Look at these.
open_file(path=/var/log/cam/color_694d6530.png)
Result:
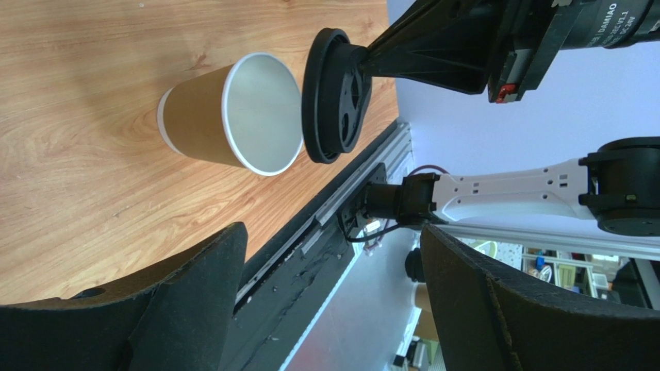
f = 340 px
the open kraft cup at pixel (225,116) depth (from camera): 0.210 m.
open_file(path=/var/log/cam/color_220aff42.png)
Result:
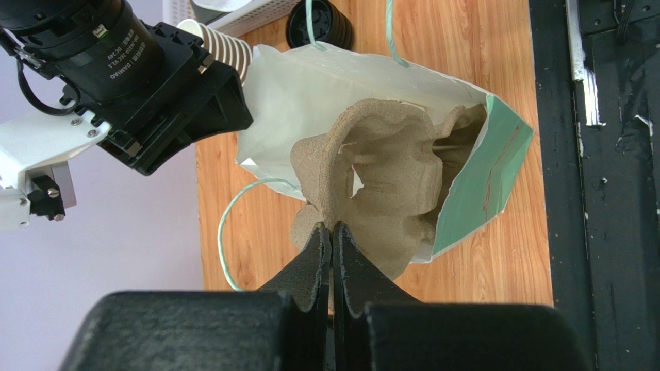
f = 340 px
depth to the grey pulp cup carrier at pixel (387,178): 0.174 m.
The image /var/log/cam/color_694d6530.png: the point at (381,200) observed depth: 0.578 m.
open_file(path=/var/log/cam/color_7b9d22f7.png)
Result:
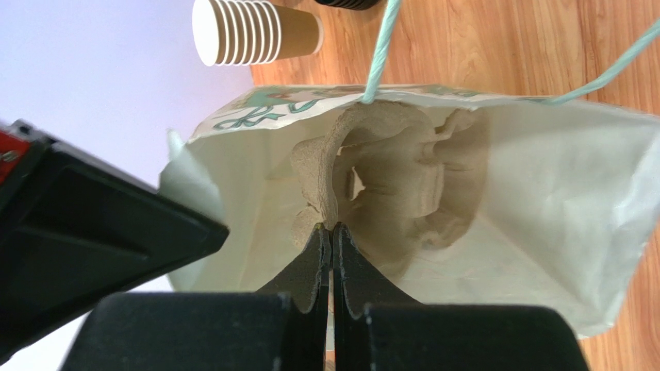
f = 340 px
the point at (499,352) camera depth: 0.030 m.
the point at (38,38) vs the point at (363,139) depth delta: 0.398 m.
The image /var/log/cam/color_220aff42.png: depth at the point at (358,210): 0.180 m.
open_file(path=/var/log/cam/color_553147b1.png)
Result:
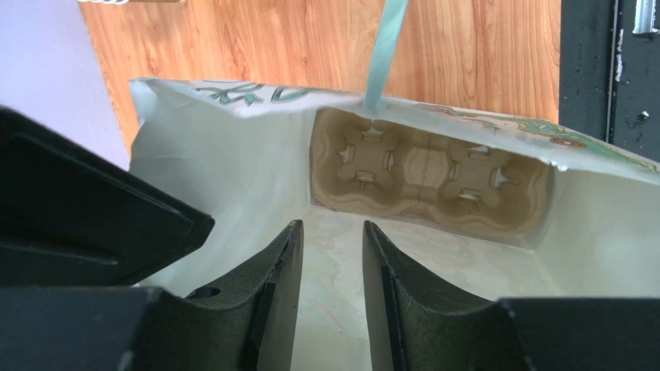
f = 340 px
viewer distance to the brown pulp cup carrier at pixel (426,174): 0.310 m.
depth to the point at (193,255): 0.143 m.
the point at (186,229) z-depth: 0.116 m.
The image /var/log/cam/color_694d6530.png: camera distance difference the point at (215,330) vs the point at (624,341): 0.061 m.
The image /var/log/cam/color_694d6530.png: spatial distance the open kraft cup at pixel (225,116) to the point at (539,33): 0.178 m.
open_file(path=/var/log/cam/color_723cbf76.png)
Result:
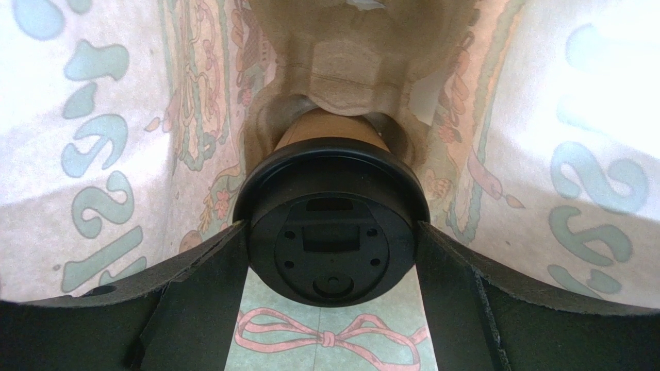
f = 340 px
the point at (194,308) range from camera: 0.089 m.
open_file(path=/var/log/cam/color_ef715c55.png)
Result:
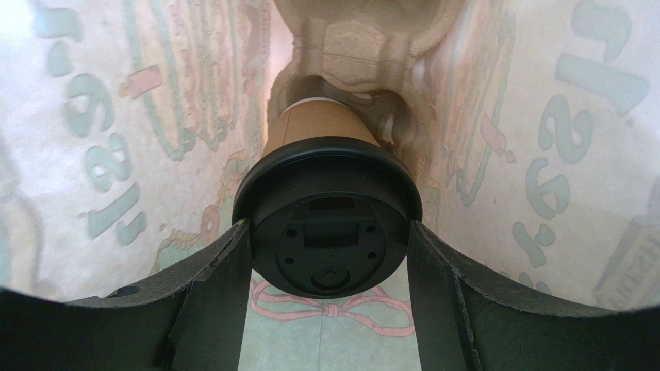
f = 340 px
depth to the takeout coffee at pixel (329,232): 0.138 m.
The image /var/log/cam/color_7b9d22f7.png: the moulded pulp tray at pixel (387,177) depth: 0.175 m.
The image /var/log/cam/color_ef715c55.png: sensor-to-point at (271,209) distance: 0.128 m.
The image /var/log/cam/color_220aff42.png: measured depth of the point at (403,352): 0.030 m.
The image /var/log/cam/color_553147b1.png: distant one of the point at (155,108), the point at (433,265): The point at (433,265).
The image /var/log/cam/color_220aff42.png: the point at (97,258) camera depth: 0.616 m.
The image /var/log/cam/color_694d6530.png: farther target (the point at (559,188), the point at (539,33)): The point at (559,188).
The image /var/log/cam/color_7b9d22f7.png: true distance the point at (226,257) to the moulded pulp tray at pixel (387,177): 0.096 m.
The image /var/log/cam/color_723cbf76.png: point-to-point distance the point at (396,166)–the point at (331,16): 0.091 m.
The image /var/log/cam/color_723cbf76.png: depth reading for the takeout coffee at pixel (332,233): 0.133 m.
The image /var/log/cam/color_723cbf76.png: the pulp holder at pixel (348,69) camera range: 0.178 m.
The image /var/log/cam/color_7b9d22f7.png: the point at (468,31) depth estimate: 0.362 m.
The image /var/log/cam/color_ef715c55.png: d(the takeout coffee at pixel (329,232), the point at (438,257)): 0.049 m.
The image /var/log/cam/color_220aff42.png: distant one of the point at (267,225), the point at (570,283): The point at (267,225).
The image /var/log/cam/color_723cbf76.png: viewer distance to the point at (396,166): 0.134 m.
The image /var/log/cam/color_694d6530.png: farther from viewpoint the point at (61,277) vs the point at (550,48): The point at (61,277).
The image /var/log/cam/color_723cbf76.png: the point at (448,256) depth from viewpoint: 0.106 m.
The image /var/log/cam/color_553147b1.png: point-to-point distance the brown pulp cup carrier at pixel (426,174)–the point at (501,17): 0.158 m.
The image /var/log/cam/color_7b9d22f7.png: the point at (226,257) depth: 0.180 m.
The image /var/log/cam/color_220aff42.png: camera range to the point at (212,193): 0.769 m.
